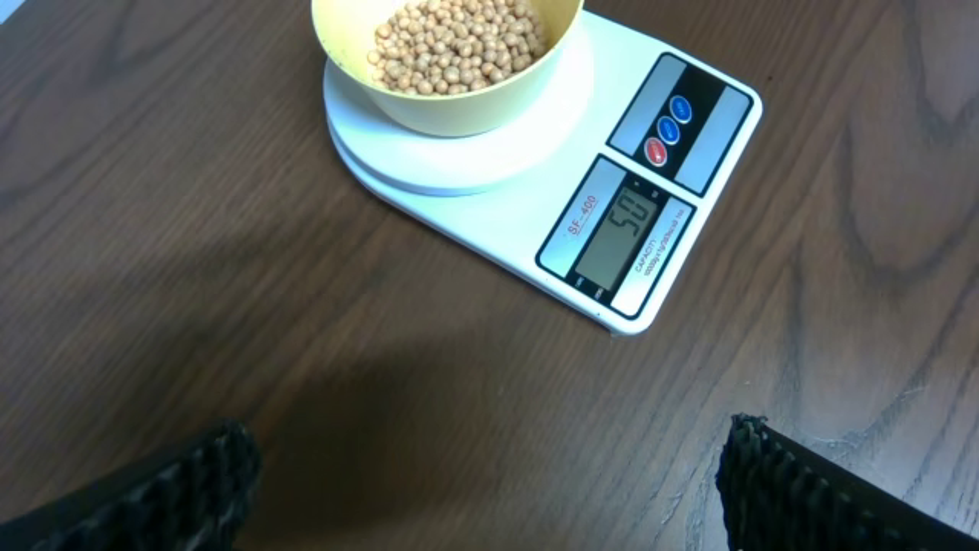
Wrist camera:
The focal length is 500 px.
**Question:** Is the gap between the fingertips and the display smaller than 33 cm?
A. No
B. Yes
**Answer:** B.

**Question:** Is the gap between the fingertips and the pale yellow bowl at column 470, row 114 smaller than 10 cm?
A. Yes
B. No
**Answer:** B.

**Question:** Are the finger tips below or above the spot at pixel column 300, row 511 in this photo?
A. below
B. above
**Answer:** B.

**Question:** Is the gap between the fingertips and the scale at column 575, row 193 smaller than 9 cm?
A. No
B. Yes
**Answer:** A.

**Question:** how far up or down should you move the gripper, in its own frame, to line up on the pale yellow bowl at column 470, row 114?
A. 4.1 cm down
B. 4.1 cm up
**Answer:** B.

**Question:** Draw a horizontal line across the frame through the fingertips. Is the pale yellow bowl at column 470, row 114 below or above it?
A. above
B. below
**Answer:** A.

